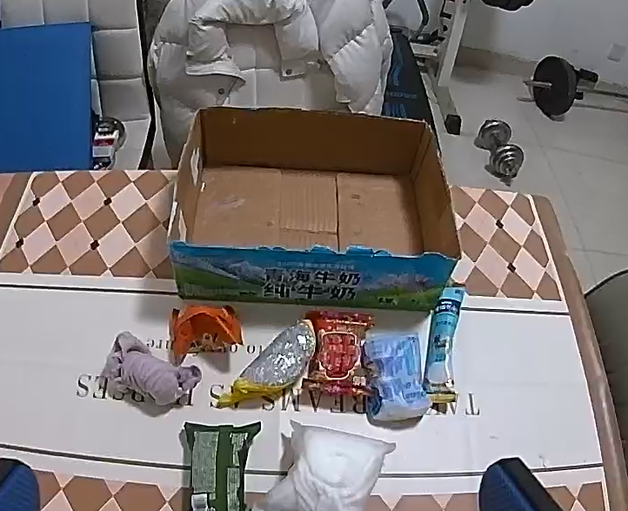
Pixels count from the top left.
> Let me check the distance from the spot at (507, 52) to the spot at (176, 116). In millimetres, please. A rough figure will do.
1850 millimeters
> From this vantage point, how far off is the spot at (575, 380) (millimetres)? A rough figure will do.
625 millimeters
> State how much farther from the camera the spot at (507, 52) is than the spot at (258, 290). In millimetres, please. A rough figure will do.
1786 millimeters
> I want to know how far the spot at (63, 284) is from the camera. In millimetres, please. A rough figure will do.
635 millimeters
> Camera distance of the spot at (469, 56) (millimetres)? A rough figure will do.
2426 millimeters
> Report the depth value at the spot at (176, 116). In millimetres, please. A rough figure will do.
1293 millimeters
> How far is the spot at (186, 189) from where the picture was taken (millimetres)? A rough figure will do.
663 millimeters
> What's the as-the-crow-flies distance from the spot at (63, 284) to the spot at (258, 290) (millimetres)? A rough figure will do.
258 millimeters
